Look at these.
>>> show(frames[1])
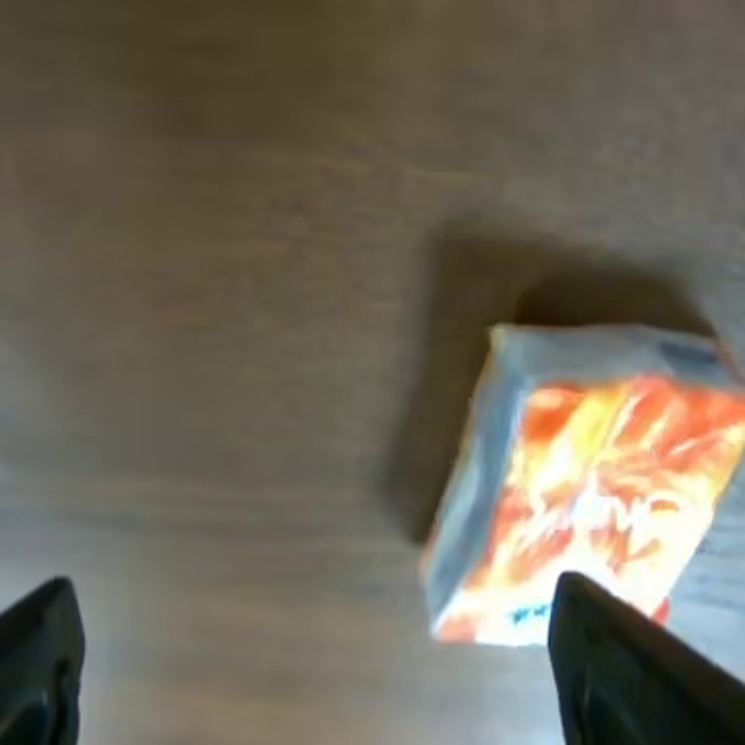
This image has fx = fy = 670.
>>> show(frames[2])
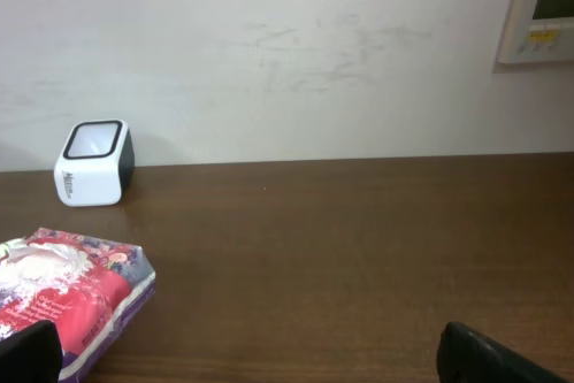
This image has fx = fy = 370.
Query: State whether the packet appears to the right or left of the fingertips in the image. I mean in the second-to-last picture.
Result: right
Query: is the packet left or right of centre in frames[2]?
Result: left
